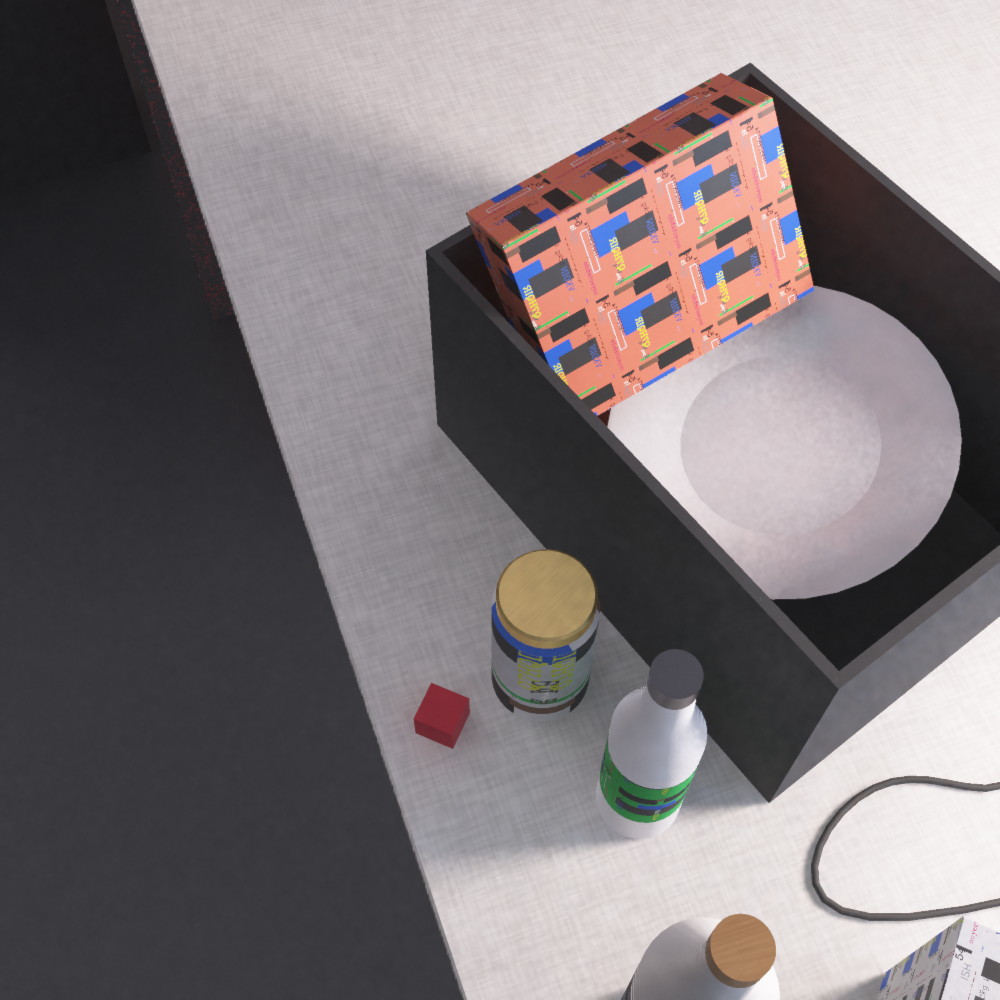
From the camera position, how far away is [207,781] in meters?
1.812

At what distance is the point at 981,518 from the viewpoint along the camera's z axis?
3.481 feet

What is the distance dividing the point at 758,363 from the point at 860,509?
0.447 feet

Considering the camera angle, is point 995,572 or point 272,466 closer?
point 995,572

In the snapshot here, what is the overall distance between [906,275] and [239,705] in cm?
119.4

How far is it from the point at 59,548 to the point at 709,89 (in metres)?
1.385

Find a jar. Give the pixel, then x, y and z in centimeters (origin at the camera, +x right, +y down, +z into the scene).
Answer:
(543, 634), at (2.8, 8.6, 85.4)

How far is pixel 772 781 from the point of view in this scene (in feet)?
3.022

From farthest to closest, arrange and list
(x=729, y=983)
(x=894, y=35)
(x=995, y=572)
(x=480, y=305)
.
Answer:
(x=894, y=35)
(x=480, y=305)
(x=995, y=572)
(x=729, y=983)

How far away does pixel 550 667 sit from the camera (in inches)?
34.81

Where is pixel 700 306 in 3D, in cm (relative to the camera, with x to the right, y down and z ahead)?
(14.0, -13.5, 93.4)

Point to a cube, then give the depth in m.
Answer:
(442,715), 0.950 m

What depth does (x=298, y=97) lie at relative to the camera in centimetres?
128.8

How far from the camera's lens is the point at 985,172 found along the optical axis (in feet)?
4.084

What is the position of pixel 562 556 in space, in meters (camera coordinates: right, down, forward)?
(0.041, 0.037, 0.882)

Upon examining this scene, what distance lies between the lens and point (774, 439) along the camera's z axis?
0.970 metres

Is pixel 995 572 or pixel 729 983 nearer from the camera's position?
pixel 729 983

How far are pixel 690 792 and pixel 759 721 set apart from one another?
102 mm

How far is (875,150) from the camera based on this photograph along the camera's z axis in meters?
1.258
